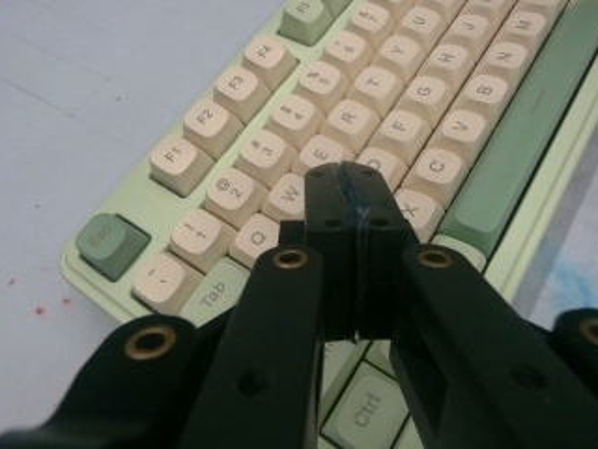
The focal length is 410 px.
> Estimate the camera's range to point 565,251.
14.1 cm.
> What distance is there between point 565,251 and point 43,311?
20.9 cm.
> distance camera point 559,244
14.3 cm.
